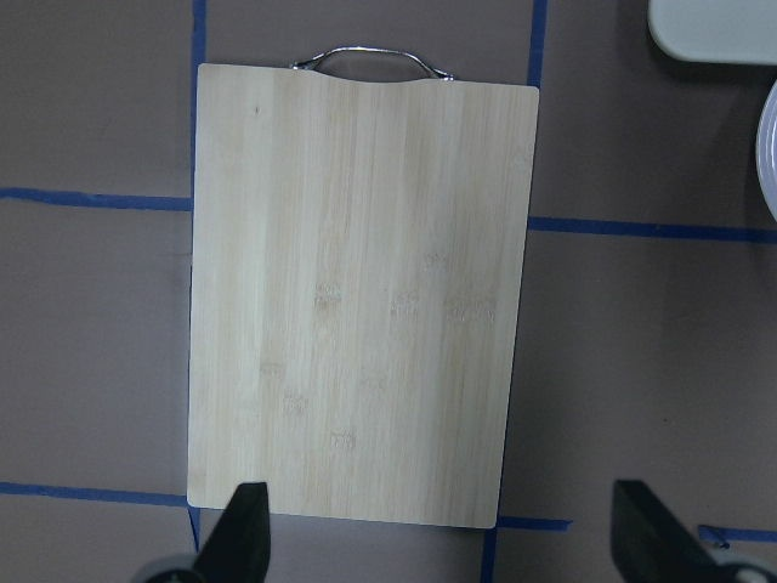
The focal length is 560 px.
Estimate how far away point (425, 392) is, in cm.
42.8
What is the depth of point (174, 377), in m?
0.439
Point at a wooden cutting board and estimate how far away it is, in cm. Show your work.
Position in the image: (362, 207)
Edge pixels: (338, 516), (368, 82)
Size in the image = √((368 - 338)² + (516 - 82)²) = 435 px
Actual size ≈ 32.7 cm
Distance = focal length · actual size / size in the image = 560 · 32.7 / 435 = 42.1 cm
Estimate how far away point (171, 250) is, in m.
0.425
